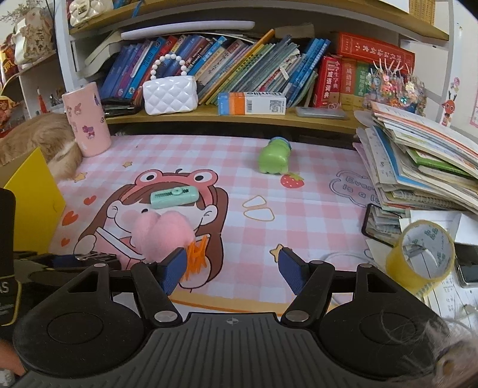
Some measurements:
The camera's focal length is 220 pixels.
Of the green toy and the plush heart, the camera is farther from the green toy.
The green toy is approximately 0.05 meters in width.
